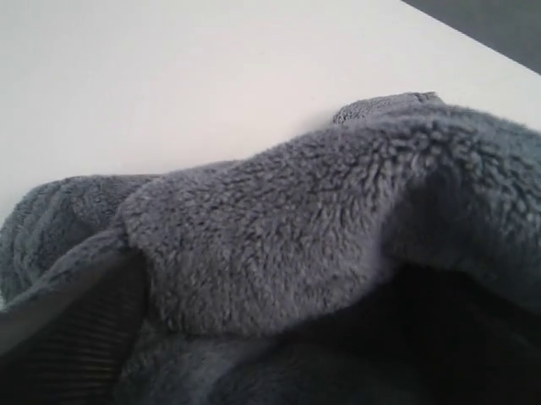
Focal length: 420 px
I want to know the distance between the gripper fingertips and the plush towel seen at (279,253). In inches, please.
1.3
